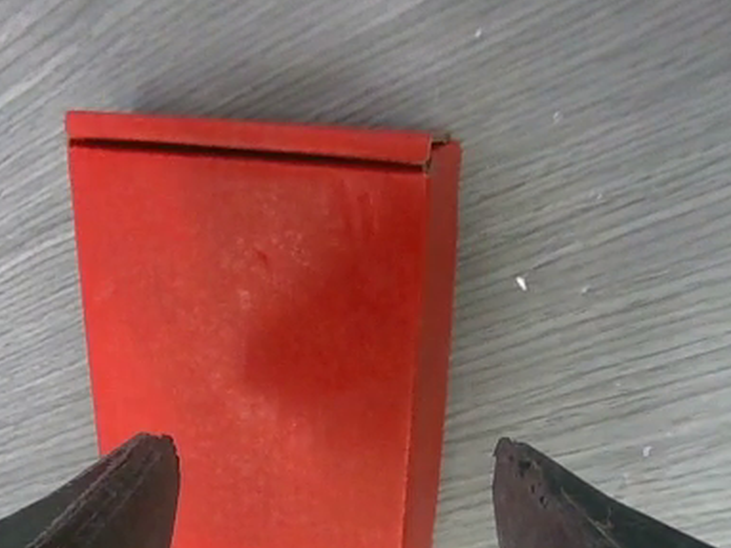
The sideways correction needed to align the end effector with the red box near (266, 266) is 0.6 in left.
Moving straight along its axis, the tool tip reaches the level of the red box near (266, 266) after 1.4 in.
